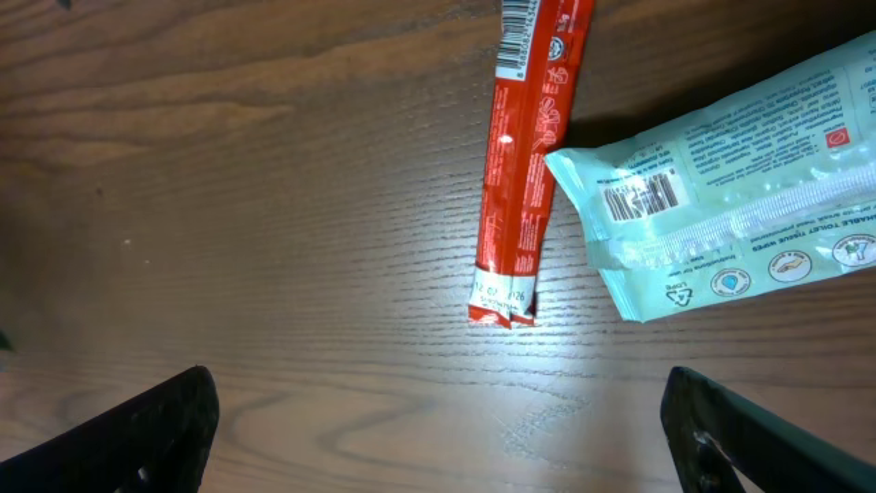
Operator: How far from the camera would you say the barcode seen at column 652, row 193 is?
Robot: approximately 6.2 in
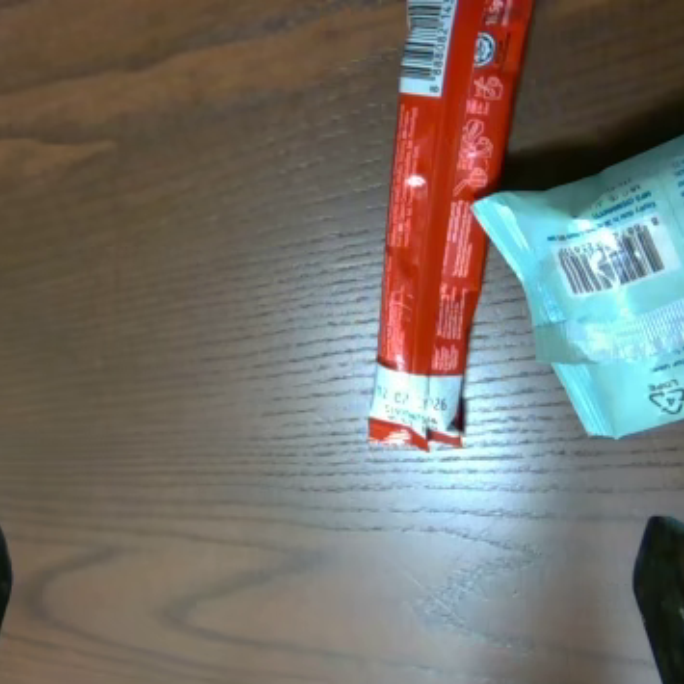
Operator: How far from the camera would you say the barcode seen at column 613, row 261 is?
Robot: approximately 6.2 in
